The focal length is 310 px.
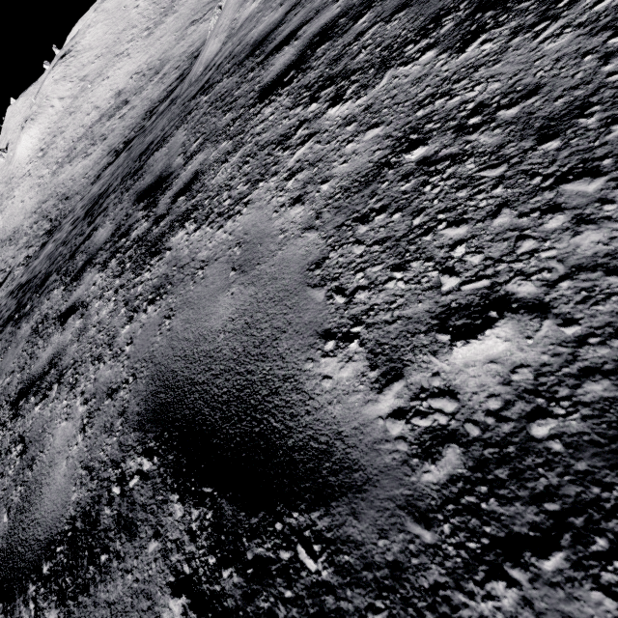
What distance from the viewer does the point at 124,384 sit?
6.13 ft

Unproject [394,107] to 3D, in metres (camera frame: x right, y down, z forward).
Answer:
(0.41, -0.96, 1.47)

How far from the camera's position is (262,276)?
1.50 metres

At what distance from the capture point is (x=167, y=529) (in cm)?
108

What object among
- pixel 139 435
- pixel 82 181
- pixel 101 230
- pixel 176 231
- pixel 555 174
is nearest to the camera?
pixel 555 174

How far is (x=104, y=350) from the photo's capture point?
7.84ft

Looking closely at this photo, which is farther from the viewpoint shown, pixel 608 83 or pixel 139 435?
pixel 139 435

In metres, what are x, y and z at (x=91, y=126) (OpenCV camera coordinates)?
(-29.18, -24.52, 41.41)

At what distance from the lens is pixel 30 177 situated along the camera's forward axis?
5053cm

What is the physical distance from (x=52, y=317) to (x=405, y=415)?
537 centimetres

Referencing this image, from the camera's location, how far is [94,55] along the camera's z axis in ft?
171

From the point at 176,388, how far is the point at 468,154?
5.10 feet

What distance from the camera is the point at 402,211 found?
1.12 m

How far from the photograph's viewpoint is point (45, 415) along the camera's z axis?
8.19 ft

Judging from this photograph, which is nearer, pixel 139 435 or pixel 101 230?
pixel 139 435

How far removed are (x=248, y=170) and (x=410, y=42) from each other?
124cm

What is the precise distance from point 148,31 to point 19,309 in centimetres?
5447

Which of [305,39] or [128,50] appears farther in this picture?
[128,50]

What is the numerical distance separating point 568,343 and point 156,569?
4.46ft

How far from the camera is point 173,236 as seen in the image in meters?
2.68

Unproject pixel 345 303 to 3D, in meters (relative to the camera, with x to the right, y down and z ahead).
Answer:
(0.13, -0.02, 1.08)

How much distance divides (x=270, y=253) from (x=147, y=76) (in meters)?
46.6

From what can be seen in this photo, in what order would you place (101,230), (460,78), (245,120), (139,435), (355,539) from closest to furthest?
(355,539)
(460,78)
(139,435)
(245,120)
(101,230)
